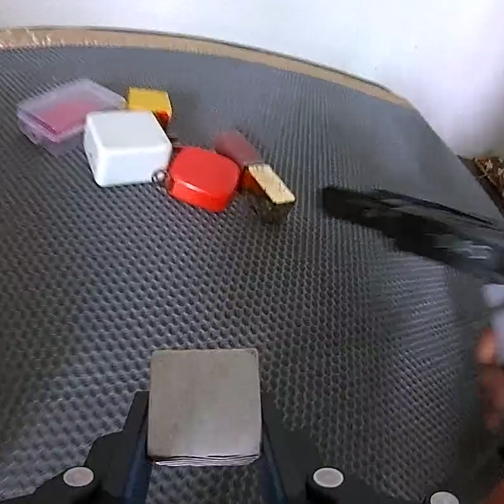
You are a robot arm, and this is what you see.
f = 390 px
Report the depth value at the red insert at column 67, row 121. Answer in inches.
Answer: ~9.3 in
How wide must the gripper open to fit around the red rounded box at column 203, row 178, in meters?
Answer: ~0.048 m
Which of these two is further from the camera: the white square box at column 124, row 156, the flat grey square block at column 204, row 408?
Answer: The white square box
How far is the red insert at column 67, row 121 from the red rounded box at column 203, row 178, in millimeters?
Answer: ~102 mm
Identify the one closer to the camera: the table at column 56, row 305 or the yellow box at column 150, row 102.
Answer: The table
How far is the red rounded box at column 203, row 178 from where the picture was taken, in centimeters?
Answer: ~24.6 cm
